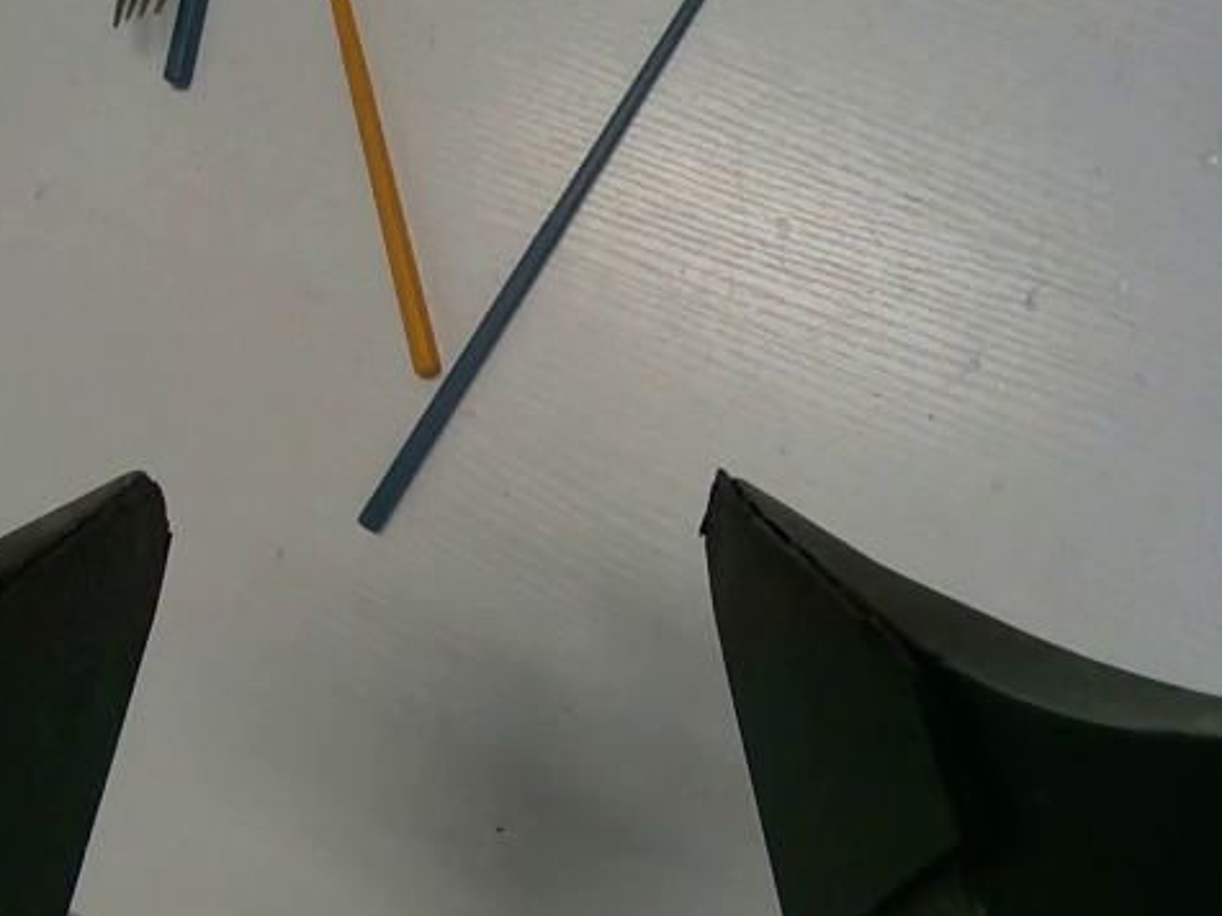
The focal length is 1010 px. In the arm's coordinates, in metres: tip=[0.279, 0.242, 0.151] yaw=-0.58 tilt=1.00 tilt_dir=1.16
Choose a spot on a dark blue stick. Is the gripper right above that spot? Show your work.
Dark blue stick: at (523, 276)
Spot straight below the gripper: (581, 493)
Offset right in the image ~ -0.016 m
Offset up in the image ~ 0.060 m
Image right, in the arm's axes = (cos(yaw), sin(yaw)) = (cos(-0.58), sin(-0.58)) = (0.836, -0.548)
Image up, in the arm's axes = (-sin(yaw), cos(yaw)) = (0.548, 0.836)
Move = offset right * image right + offset up * image up = -0.016 * (0.836, -0.548) + 0.060 * (0.548, 0.836) = (0.020, 0.059) m
Target = tip + move = (0.279, 0.242) + (0.020, 0.059) = (0.299, 0.301) m
Length of the move = sqrt(0.020**2 + 0.059**2) = 0.062 m
Lined up (within 0.02 m)? 0.062 >= 0.02, so no
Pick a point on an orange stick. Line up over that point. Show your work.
Orange stick: at (410, 294)
Spot straight below the gripper: (581, 493)
Offset right in the image ~ -0.049 m
Offset up in the image ~ 0.056 m
Image right, in the arm's axes = (cos(yaw), sin(yaw)) = (cos(-0.58), sin(-0.58)) = (0.836, -0.548)
Image up, in the arm's axes = (-sin(yaw), cos(yaw)) = (0.548, 0.836)
Move = offset right * image right + offset up * image up = -0.049 * (0.836, -0.548) + 0.056 * (0.548, 0.836) = (-0.010, 0.074) m
Target = tip + move = (0.279, 0.242) + (-0.010, 0.074) = (0.269, 0.316) m
Length of the move = sqrt((-0.010)**2 + 0.074**2) = 0.075 m
Lined up to begin with (within 0.02 m)? 0.075 >= 0.02, so no
